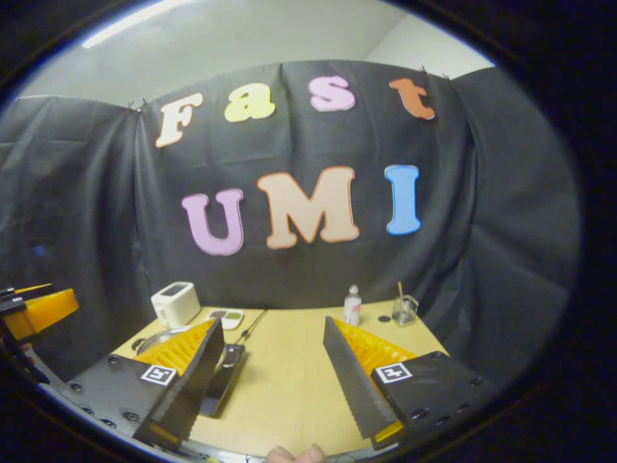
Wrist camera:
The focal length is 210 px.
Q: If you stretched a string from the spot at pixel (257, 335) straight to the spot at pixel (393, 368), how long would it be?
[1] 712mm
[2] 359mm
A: 1
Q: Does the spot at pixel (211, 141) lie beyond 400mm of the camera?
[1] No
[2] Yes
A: 2
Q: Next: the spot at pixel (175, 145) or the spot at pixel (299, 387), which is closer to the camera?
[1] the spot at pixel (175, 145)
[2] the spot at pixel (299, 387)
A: 2
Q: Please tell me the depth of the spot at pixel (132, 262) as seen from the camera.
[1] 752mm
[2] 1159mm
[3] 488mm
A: 1
